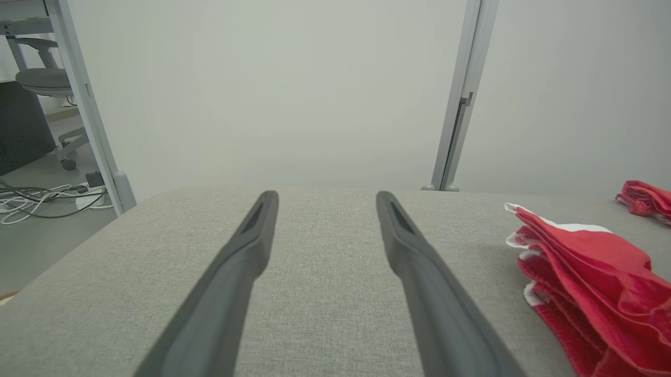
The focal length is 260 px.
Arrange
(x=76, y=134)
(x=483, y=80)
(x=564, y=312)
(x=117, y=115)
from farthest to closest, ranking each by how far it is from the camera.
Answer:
(x=76, y=134) > (x=117, y=115) > (x=483, y=80) > (x=564, y=312)

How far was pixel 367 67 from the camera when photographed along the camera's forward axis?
2.081 ft

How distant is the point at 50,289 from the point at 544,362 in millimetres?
472

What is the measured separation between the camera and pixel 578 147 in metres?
0.681

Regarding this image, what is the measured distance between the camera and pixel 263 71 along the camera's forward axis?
65.6 centimetres

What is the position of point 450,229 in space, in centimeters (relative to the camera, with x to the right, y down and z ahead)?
(15.3, 6.3, 33.7)

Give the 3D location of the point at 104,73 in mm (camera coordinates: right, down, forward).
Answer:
(-636, -302, 686)

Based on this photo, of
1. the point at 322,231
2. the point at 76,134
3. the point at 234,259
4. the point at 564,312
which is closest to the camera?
the point at 234,259

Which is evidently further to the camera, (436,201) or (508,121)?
(508,121)

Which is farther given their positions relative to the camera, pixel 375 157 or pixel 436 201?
pixel 375 157

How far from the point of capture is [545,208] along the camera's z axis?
1.323ft

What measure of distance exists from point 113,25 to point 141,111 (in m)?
0.222

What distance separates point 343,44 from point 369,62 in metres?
0.076

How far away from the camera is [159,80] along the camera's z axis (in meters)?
0.685

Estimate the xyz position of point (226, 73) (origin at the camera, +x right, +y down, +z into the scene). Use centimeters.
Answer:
(-28.0, -28.4, 66.4)

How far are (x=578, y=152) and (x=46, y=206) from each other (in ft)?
6.760

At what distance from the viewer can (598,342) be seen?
170 millimetres

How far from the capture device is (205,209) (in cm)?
39.8

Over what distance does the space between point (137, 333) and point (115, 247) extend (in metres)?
0.158

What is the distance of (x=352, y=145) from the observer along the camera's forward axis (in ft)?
2.380

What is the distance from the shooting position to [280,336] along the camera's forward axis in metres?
0.208

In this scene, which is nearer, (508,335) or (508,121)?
(508,335)

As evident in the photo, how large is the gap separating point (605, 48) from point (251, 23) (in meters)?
0.848
